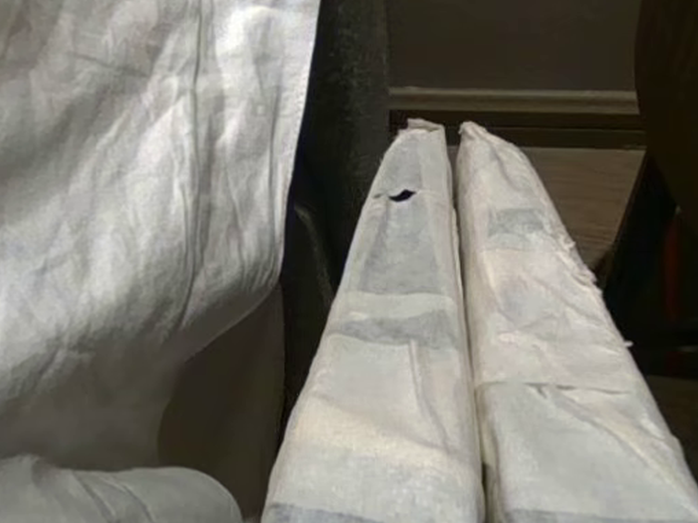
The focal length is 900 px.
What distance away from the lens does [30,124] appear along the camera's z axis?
213mm

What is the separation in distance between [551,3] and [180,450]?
661mm

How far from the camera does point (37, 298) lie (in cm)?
20.3

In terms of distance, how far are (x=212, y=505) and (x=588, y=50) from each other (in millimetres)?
745

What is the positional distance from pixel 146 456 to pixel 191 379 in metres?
0.036

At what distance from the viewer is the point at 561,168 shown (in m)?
0.985

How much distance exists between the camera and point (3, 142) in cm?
20.5

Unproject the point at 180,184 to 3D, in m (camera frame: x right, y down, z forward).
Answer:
(-0.045, -0.021, 0.244)

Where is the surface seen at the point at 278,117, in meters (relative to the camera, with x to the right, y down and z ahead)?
(-0.021, -0.045, 0.279)

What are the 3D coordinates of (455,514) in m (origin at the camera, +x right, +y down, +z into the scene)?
(0.010, 0.022, 0.081)

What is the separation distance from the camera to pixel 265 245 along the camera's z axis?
270 mm

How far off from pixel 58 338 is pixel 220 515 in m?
0.097

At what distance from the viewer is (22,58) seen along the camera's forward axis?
0.214 metres

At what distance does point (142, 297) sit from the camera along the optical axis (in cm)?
22.5

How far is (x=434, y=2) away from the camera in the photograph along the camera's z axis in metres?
0.827

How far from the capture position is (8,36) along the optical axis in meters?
0.210
